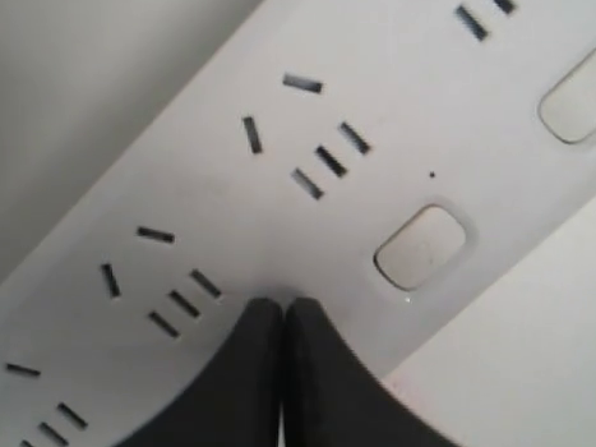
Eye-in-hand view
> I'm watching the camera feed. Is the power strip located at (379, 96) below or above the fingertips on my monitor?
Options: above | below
above
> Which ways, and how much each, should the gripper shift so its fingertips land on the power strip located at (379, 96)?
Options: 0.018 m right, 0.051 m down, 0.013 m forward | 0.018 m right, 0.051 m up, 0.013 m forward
0.018 m right, 0.051 m up, 0.013 m forward
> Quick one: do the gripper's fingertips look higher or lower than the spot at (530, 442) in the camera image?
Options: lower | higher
higher
